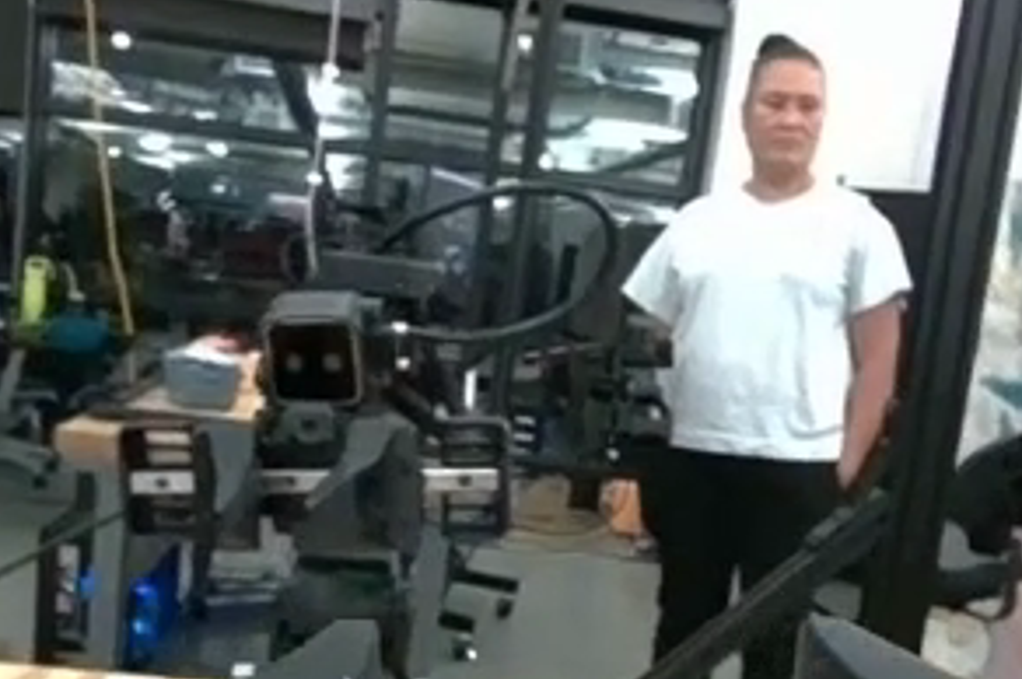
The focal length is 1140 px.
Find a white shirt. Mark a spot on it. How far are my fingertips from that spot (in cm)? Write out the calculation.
Where the fingertips would meet: at (588, 674), depth ≈ 11.0 cm
White shirt: at (757, 278), depth ≈ 218.5 cm
Ahead = object depth - fingertip depth = 218.5 - 11.0 = 207.5 cm
Right of the fingertips ≈ 52.0 cm
Down from the fingertips ≈ -40.1 cm
Total distance = √(ahead² + right² + down²) = √(207.5² + 52.0² + (-40.1)²) = 217.6 cm
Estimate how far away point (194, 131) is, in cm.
456.1
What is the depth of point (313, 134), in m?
4.618
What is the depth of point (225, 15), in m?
4.498
